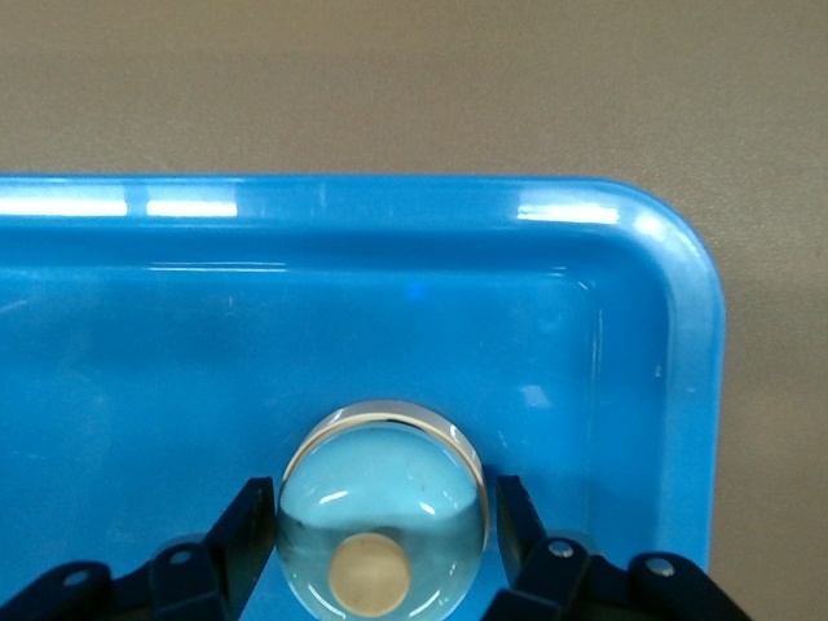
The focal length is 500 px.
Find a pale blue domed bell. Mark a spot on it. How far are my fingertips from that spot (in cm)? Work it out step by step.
Where the fingertips would meet: pixel (384, 494), depth ≈ 16.4 cm
Pale blue domed bell: pixel (383, 501), depth ≈ 12.6 cm
Forward = object depth - fingertip depth = 12.6 - 16.4 = -3.8 cm
Right of the fingertips ≈ 0.2 cm
Down from the fingertips ≈ -1.2 cm
Distance = √(forward² + right² + down²) = √((-3.8)² + 0.2² + (-1.2)²) = 4.0 cm
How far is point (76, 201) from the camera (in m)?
0.124
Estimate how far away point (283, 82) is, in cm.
15.3
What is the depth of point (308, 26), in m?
0.151
